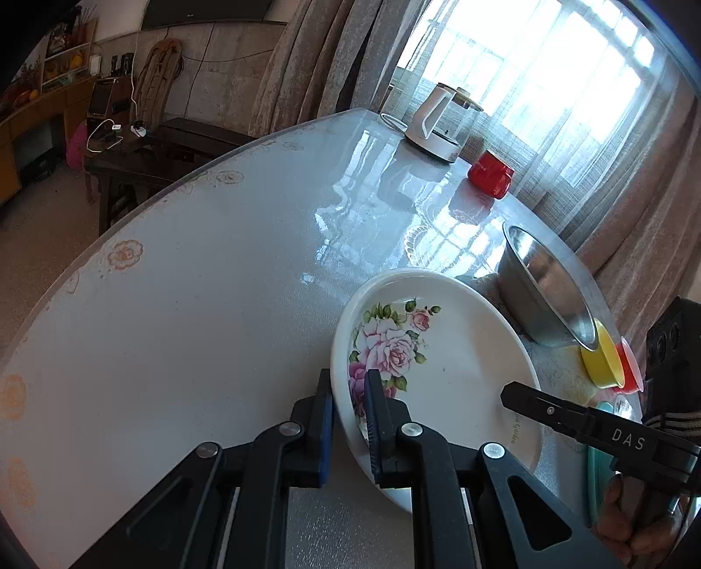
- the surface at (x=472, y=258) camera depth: 0.273 metres
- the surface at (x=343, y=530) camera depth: 0.089 metres
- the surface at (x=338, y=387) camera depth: 0.098 metres
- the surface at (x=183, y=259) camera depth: 0.141 metres
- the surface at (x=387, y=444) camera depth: 0.070 metres
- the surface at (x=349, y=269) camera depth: 0.187 metres
